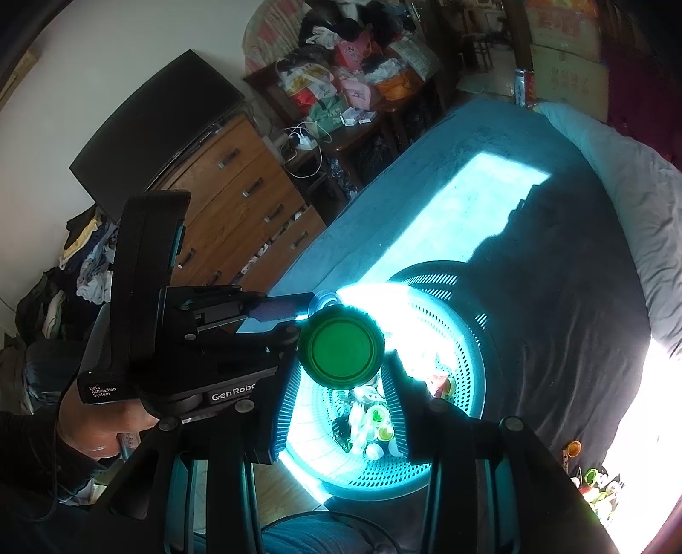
- the surface at (x=160, y=163) distance from viewpoint (centimetres): 86.8
- the surface at (x=179, y=209) distance from lens (centimetres): 8.1
- the surface at (x=522, y=252) depth (centimetres): 46.7
- nearest pick (the surface at (x=205, y=101), the surface at (x=442, y=188)): surface at (x=442, y=188)
